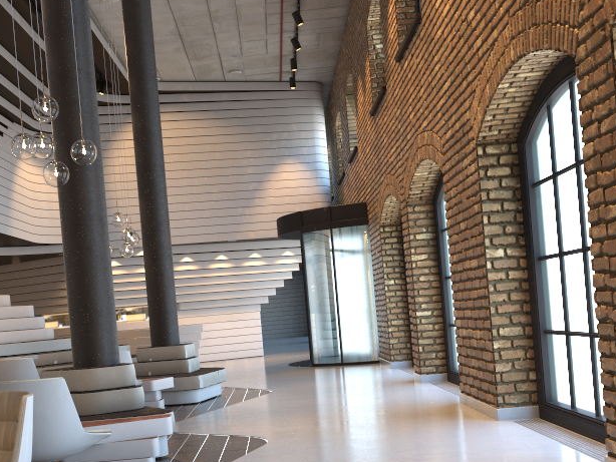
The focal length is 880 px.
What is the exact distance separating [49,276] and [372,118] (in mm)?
9604

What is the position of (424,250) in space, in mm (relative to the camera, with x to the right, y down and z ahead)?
(1417, 245, 11048)

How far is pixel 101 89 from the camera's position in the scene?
58.9 ft

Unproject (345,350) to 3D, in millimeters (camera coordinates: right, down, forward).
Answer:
(653, 2069, 15347)

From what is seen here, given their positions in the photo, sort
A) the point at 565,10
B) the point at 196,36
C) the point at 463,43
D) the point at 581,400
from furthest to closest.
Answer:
the point at 196,36
the point at 463,43
the point at 581,400
the point at 565,10

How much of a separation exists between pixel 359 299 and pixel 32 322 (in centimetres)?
564

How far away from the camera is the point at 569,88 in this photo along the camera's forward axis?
6186 mm

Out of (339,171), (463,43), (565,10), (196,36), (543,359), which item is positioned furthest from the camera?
(339,171)

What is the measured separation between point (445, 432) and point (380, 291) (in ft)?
25.3

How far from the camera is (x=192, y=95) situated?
64.1ft

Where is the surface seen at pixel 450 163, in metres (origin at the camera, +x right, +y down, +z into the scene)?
(1.28, -0.60, 8.33)

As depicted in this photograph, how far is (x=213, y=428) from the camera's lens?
7932mm

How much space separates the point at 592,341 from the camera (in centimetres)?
602

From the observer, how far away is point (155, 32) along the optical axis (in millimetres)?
15927

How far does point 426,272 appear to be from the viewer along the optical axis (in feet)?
36.2

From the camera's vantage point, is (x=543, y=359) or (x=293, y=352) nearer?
(x=543, y=359)

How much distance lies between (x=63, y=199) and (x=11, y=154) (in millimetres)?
10798

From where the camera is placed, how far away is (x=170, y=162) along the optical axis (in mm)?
19444

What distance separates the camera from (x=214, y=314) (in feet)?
68.1

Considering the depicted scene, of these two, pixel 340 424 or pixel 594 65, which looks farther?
pixel 340 424

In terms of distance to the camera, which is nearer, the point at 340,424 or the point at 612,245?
the point at 612,245

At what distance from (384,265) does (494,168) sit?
21.8 feet

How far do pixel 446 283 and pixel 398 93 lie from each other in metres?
2.36
